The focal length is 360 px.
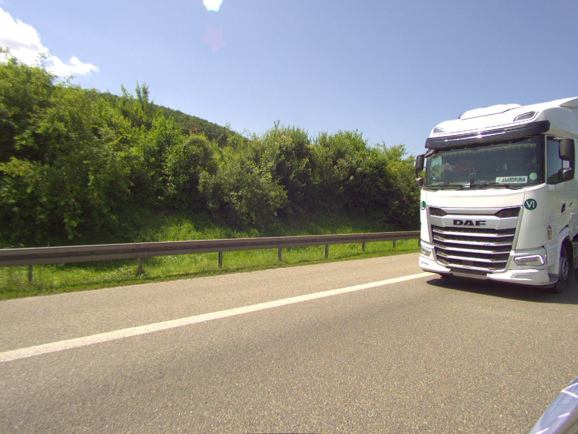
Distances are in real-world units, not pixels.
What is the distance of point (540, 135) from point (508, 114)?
689 mm

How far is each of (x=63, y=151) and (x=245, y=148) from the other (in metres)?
7.56

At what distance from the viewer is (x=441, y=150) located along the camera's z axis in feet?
25.6

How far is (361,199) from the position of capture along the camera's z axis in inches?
787

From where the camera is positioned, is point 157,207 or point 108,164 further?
point 157,207

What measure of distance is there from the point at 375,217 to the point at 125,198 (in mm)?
13620

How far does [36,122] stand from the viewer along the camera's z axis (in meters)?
8.89

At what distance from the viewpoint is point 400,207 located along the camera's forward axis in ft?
69.2

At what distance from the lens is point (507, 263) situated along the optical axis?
666cm

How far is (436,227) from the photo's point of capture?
7.71 m

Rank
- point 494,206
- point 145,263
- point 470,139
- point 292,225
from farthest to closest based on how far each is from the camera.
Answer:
point 292,225 > point 145,263 > point 470,139 > point 494,206

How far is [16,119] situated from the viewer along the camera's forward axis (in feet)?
30.9

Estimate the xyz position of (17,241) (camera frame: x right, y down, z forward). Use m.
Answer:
(-6.85, 0.59, 8.96)

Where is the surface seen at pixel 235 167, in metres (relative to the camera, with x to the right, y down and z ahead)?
(-2.03, -1.82, 13.65)

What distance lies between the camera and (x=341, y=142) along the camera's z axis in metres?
19.7

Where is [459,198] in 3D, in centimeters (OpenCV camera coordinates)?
(344, -35, 729)

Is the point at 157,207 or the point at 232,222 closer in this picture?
the point at 157,207

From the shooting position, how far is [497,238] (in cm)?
676

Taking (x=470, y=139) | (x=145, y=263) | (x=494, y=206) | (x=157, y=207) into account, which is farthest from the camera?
(x=157, y=207)

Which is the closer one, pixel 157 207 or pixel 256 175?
pixel 157 207

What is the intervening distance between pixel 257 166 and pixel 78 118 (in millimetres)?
6266

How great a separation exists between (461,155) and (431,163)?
4.68 ft

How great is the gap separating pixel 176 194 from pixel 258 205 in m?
3.14
